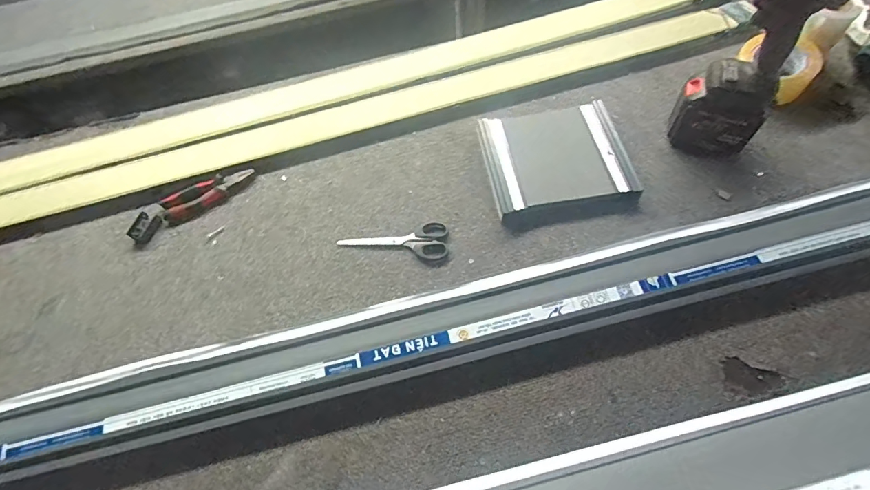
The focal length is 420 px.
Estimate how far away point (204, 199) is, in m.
0.73
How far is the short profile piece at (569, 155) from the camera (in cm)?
70.5
